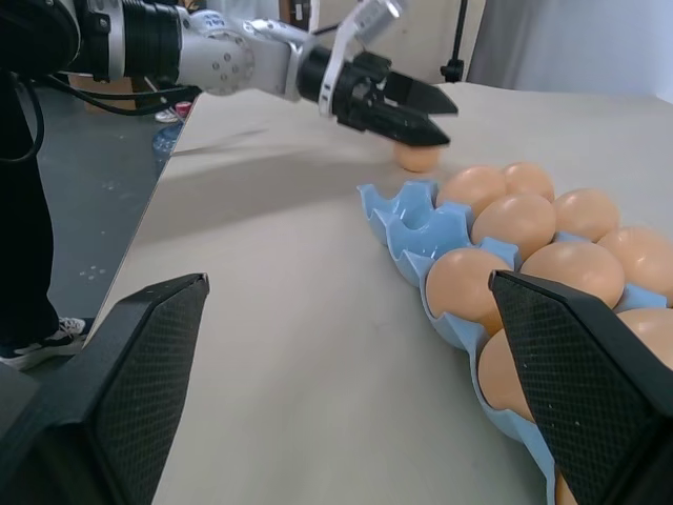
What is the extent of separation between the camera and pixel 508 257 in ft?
0.71

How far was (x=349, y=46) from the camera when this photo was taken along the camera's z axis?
327mm

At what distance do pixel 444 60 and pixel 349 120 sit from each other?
3.048 feet

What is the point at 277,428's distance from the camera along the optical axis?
0.544 feet

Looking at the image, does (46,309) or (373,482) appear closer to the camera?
(373,482)

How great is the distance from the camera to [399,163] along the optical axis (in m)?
0.39

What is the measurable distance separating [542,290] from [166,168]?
1.093ft

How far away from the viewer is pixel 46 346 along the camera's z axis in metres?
0.98

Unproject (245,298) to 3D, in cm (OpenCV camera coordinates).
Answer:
(-4.7, 2.6, 22.9)

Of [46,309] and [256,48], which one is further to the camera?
[46,309]

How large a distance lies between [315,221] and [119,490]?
0.25 metres

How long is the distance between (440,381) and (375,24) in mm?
266

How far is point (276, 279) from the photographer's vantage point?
0.801 feet

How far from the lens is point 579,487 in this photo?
0.226ft

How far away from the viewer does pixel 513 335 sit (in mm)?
93

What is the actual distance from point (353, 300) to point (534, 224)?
0.11 metres

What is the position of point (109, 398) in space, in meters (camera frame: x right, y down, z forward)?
(-0.031, 0.021, 0.057)

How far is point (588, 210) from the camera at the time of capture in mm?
248

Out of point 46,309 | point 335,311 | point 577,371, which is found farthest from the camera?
point 46,309

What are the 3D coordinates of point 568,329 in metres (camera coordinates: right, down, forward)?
(0.042, 0.014, 0.072)

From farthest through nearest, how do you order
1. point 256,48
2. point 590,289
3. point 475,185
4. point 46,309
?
point 46,309
point 256,48
point 475,185
point 590,289

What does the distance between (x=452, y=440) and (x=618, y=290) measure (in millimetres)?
106

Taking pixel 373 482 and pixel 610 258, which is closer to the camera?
pixel 373 482
